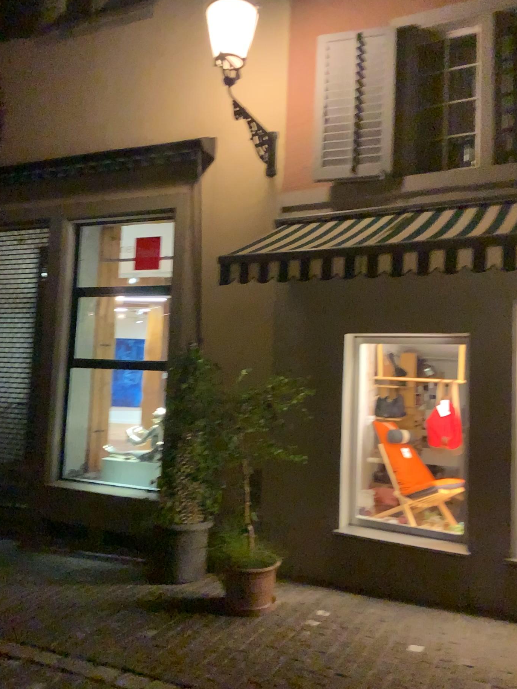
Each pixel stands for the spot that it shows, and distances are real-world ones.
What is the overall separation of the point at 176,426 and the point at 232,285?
3.97 ft

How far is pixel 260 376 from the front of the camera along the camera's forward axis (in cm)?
472

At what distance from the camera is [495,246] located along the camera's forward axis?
3.72 m

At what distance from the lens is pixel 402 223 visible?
448 cm

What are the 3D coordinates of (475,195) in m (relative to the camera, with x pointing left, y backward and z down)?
(-1.77, -4.86, -1.21)

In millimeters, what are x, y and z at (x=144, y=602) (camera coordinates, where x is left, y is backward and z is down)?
(876, -4687, 1990)

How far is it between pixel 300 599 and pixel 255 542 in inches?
22.0

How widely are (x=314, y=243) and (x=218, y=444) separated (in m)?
1.65

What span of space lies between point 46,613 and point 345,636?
220cm

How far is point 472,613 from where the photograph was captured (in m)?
4.66

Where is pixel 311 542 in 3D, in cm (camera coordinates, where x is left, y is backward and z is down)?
(-44, -500, 164)

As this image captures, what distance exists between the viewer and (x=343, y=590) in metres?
5.00

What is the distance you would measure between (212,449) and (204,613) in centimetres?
122

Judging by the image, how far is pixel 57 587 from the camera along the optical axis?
4.95m

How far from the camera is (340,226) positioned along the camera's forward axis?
4.69 m

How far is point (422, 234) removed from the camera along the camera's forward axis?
4.17 meters

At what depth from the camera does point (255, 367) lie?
186 inches

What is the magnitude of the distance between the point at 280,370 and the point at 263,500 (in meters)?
1.14
